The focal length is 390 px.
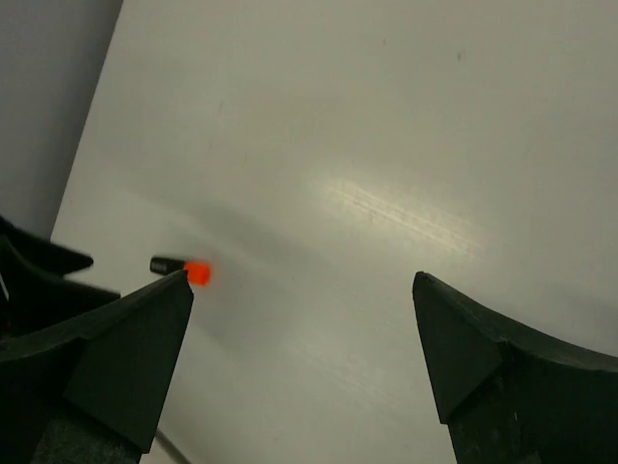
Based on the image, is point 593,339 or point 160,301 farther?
point 593,339

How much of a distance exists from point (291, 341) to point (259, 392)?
0.076 m

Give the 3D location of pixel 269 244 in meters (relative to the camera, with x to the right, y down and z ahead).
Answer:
(-0.046, 0.014, 0.464)

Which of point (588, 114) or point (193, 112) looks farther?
point (193, 112)

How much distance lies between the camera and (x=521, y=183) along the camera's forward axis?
1.095 ft

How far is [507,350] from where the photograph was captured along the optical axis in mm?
76

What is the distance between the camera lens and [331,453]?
40.4cm

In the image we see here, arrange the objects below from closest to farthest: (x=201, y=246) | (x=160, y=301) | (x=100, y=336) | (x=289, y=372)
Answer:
(x=100, y=336) < (x=160, y=301) < (x=289, y=372) < (x=201, y=246)

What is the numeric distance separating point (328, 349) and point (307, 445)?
107mm

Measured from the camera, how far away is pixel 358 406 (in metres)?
0.393

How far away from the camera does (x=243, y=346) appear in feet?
1.548

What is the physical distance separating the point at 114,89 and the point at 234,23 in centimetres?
26.0

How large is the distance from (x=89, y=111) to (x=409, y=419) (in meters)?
0.689

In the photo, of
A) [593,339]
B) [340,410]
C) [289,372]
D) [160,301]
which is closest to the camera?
[160,301]

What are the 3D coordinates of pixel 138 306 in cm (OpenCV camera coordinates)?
(-4.6, 2.0, 10.7)

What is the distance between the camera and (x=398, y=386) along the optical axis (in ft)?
1.228

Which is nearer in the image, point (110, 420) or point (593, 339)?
point (110, 420)

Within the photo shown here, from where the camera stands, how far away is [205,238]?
0.517 metres

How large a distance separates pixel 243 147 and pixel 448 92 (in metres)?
0.250

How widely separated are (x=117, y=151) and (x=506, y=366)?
0.673m

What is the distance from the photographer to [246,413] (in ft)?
1.517

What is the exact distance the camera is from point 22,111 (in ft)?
2.108

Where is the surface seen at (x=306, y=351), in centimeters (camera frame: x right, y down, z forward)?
(-0.2, 12.9, 42.8)
